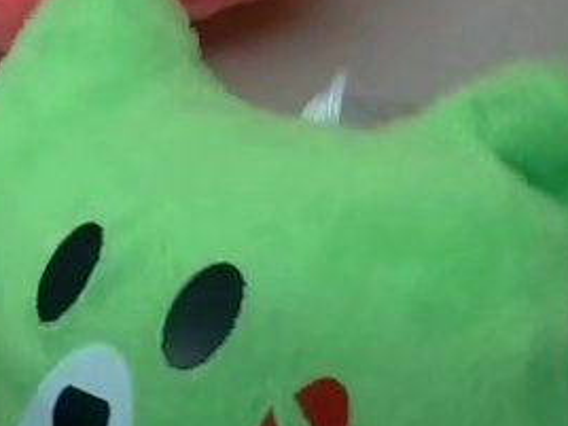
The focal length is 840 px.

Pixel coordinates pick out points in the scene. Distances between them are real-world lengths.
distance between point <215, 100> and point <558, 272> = 40 mm
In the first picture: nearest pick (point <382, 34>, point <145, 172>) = Point <145, 172>
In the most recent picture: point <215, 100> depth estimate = 95 mm
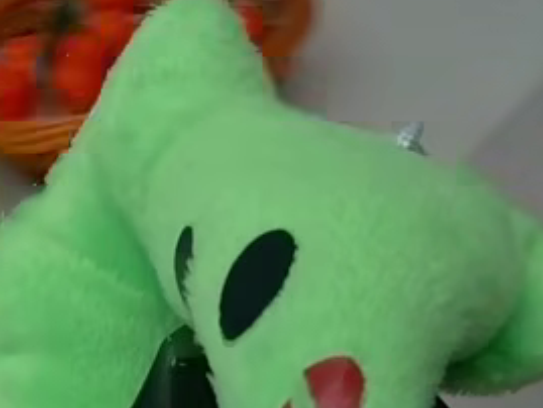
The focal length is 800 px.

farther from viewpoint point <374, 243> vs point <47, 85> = Point <47, 85>
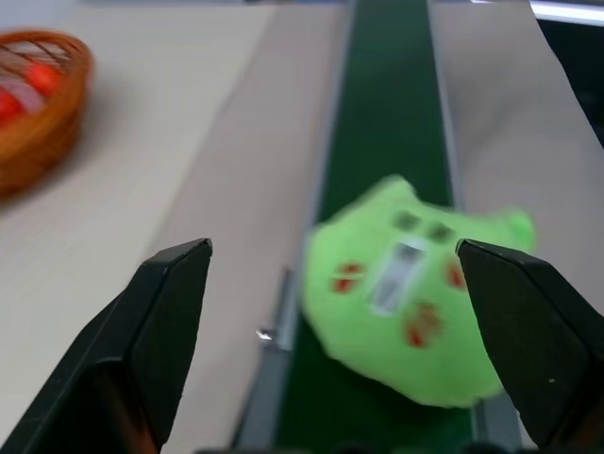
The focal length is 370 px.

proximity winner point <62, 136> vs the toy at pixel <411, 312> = The toy at pixel <411, 312>
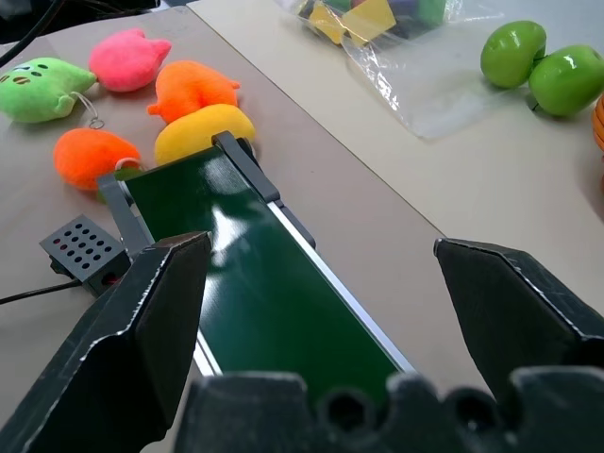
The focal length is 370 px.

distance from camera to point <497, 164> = 378 mm
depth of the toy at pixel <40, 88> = 387 mm
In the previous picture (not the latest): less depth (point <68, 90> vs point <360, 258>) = Point <360, 258>
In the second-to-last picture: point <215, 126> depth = 395 mm
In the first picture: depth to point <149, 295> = 76 mm
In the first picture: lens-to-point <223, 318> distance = 73 mm
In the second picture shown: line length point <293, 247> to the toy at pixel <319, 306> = 6 mm
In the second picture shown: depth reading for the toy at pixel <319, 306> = 62 mm
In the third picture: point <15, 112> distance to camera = 358 mm
